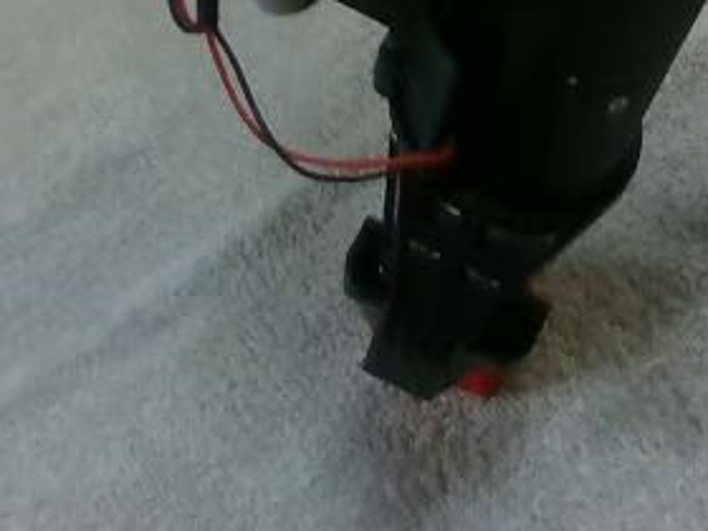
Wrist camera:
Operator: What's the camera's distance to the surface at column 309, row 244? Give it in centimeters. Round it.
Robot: Roughly 56 centimeters.
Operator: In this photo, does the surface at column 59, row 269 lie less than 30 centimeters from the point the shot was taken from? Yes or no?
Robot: No.
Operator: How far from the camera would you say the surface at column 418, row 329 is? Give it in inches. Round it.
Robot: That's 17 inches.
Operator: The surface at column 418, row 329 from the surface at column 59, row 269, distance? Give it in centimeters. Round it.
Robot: Looks like 19 centimeters.
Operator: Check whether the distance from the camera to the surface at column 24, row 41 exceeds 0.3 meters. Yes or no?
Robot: Yes.
